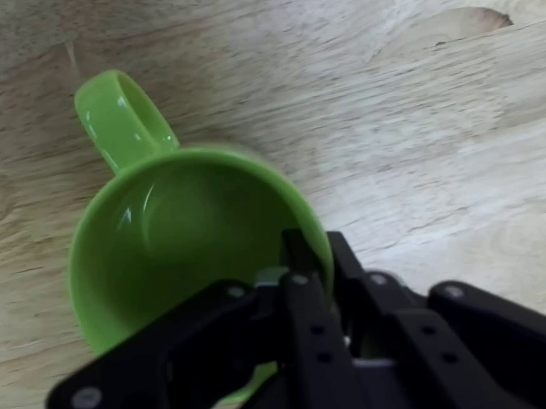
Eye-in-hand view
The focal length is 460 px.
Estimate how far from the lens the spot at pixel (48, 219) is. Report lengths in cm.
Approx. 24.1 centimeters.
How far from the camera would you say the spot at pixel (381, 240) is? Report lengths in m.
Approx. 0.259 meters.
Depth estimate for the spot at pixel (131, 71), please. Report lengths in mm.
Approx. 234 millimeters.
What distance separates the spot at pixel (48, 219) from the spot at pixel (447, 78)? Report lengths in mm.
Approx. 226 millimeters.
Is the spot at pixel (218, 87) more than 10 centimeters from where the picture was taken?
Yes.
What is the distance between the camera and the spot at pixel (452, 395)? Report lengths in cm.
Approx. 7.9 centimeters.
